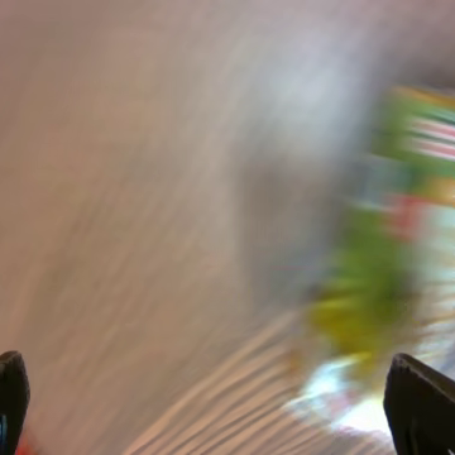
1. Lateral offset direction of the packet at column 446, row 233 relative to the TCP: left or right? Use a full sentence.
Aligning the TCP with the packet at column 446, row 233 requires a shift to the right.
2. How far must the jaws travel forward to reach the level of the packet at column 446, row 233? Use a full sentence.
The fingertips would draw level with the packet at column 446, row 233 after a forward move of 0.082 meters.
